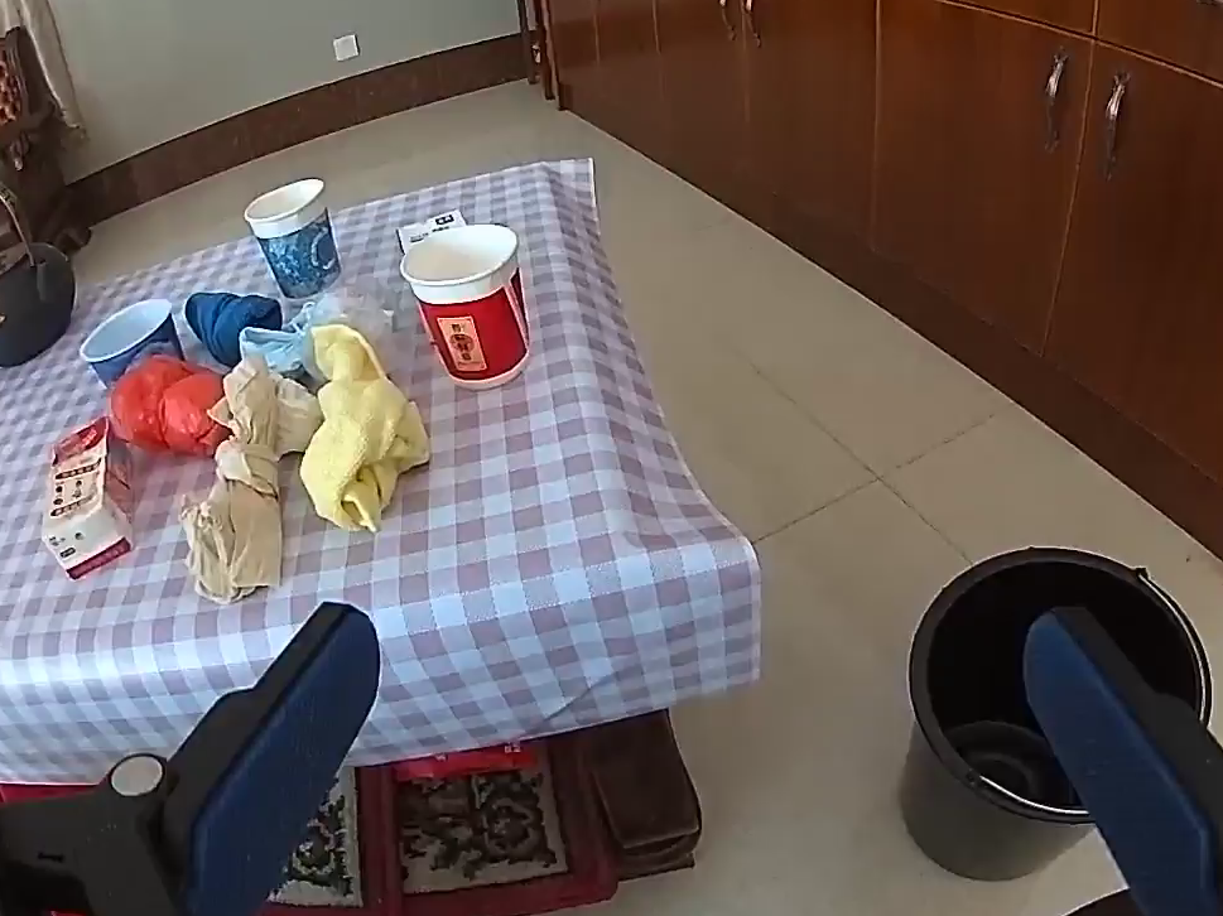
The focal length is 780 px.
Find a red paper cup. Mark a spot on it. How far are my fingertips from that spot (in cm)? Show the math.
Where the fingertips would meet: pixel (706, 598), depth ≈ 12.9 cm
Red paper cup: pixel (463, 281), depth ≈ 39.3 cm
Ahead = object depth − fingertip depth = 39.3 − 12.9 = 26.4 cm
Right of the fingertips ≈ -12.6 cm
Down from the fingertips ≈ -9.1 cm
Distance = √(ahead² + right² + down²) = √(26.4² + (-12.6)² + (-9.1)²) = 30.6 cm
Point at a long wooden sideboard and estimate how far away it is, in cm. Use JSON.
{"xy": [1116, 128], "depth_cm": 75.7}
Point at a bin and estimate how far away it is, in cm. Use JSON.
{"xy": [990, 805], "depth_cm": 44.1}
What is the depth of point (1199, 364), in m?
0.766
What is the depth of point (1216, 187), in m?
0.669
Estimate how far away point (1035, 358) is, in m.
1.023
